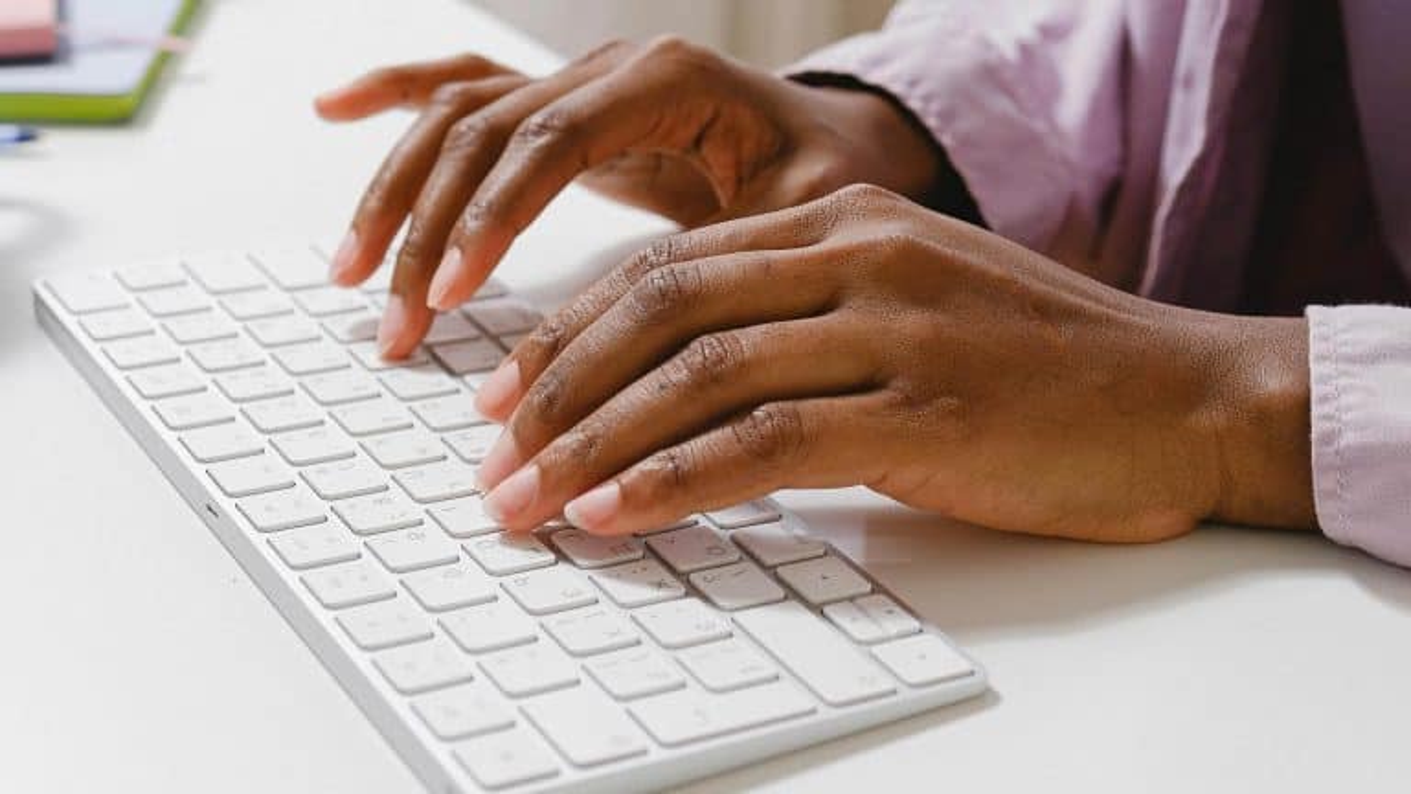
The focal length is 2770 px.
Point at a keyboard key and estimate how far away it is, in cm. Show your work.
Position in the image: (717, 712)
Opposite edges: (638, 721), (811, 701)
Apparent size = sqrt((811 - 638)^2 + (721 - 701)^2) = 174 px
Real size: about 3.3 cm
Distance = focal length * real size / apparent size = 2770 * 3.3 / 174 = 52.5 cm
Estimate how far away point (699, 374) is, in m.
0.594
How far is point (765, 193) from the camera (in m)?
0.749
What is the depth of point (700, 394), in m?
0.593
